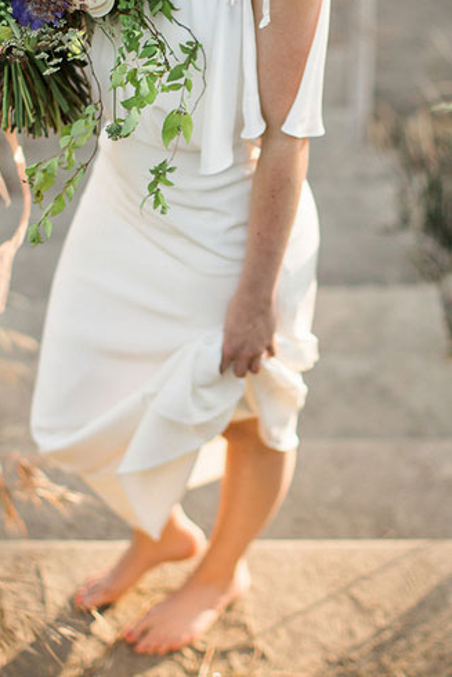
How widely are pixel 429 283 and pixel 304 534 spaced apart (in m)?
1.23

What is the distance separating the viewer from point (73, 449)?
84.7 inches

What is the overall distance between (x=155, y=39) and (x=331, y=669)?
124 cm

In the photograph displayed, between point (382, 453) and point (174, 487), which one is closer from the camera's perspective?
point (174, 487)

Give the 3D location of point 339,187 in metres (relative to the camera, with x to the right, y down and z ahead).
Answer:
(0.41, -0.55, 4.32)

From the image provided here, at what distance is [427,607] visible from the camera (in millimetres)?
2386

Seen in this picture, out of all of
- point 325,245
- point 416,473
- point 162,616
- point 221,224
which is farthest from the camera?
point 325,245

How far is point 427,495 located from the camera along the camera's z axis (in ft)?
9.23

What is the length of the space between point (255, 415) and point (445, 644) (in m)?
0.60

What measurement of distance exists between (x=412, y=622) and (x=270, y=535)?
539 millimetres

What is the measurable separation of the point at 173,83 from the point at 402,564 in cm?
120

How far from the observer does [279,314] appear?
2034mm

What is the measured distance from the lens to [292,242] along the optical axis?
6.63ft

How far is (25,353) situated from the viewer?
3355mm

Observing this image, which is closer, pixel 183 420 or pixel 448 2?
pixel 183 420

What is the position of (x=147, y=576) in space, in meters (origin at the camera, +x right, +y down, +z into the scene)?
(-0.16, 0.49, 2.48)

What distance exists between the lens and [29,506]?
2.81m

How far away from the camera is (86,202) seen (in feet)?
6.99

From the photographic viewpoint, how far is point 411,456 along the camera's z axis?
2916mm

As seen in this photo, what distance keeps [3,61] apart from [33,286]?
219 cm

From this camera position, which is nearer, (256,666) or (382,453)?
(256,666)

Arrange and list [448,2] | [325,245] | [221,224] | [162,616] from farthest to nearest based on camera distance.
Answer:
[448,2] > [325,245] > [162,616] > [221,224]

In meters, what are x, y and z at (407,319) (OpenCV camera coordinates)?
(0.53, -0.06, 3.53)
